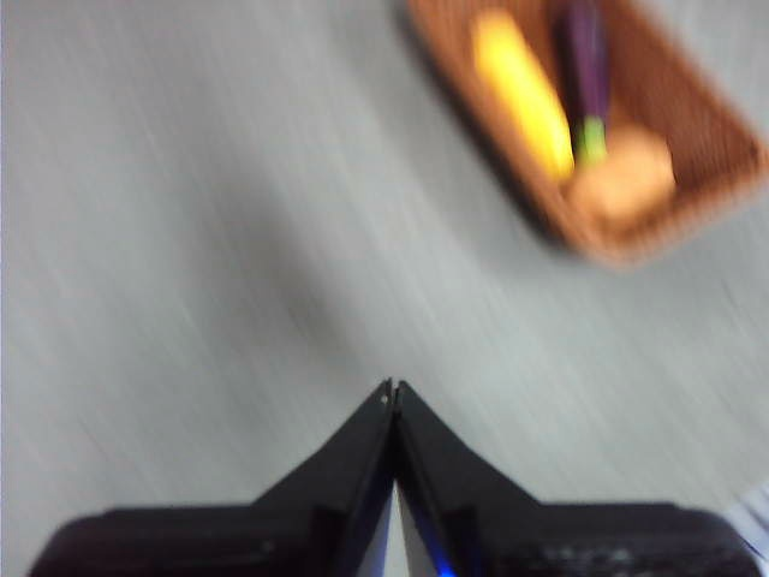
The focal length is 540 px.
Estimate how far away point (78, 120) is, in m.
0.438
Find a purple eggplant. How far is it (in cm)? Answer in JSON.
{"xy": [585, 66], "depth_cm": 46.4}
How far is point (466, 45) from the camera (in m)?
0.473
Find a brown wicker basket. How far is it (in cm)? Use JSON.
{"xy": [702, 134], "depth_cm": 43.4}
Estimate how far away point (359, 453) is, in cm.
9.4
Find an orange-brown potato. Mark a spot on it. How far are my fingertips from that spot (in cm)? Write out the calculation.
Where the fingertips would meet: at (393, 399), depth ~ 13.3 cm
Orange-brown potato: at (625, 180), depth ~ 43.3 cm
Forward = object depth - fingertip depth = 43.3 - 13.3 = 30.0 cm
Right of the fingertips ~ 18.3 cm
Down from the fingertips ~ -11.3 cm
Total distance = sqrt(forward**2 + right**2 + down**2) = sqrt(30.0**2 + 18.3**2 + (-11.3)**2) = 36.9 cm
